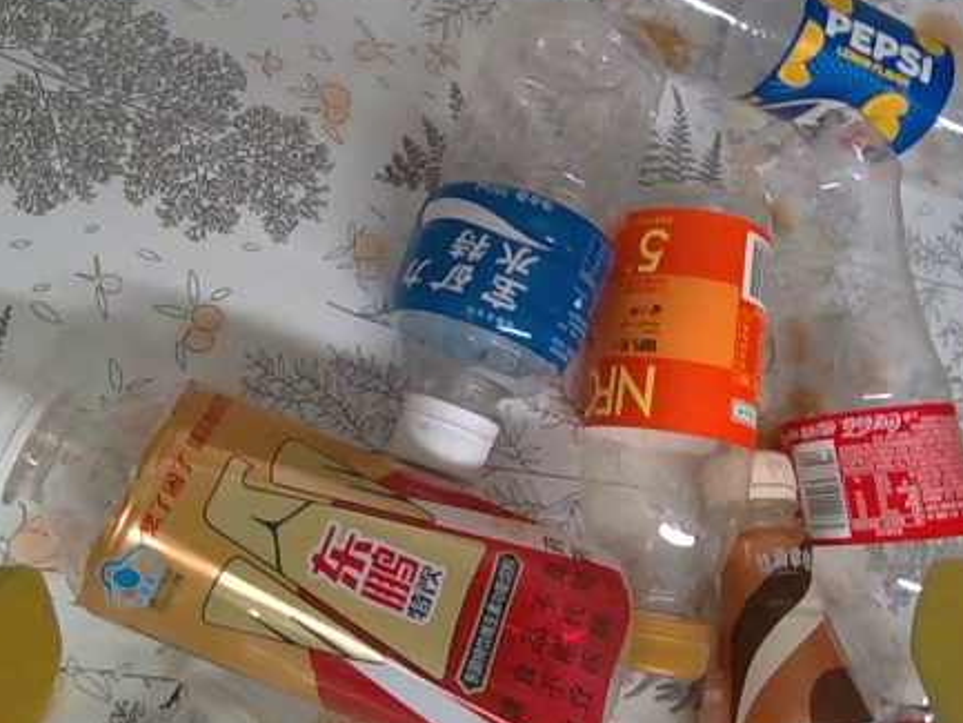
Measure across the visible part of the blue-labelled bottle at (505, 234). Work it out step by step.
Physical size ≈ 6.3 cm
Opposite edges: (424, 206), (608, 271)
Size in the image = √((608 - 424)² + (271 - 206)²) = 195 px
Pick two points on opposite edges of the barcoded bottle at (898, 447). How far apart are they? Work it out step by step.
Physical size ≈ 5.6 cm
Opposite edges: (797, 471), (959, 433)
Size in the image = √((959 - 797)² + (471 - 433)²) = 166 px
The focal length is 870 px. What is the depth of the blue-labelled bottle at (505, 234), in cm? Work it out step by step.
Depth = focal length × physical size / size in the image = 870 × 6.3 / 195 = 28.1 cm
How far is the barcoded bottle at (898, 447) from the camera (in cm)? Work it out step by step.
Depth = focal length × physical size / size in the image = 870 × 5.6 / 166 = 29.3 cm
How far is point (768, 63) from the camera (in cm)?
34.5
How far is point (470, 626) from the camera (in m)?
0.22
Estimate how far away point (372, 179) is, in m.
0.32
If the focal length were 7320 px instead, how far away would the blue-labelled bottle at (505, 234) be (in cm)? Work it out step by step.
Depth = focal length × physical size / size in the image = 7320 × 6.3 / 195 = 236.5 cm
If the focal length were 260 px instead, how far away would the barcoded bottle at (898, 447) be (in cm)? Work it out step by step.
Depth = focal length × physical size / size in the image = 260 × 5.6 / 166 = 8.8 cm
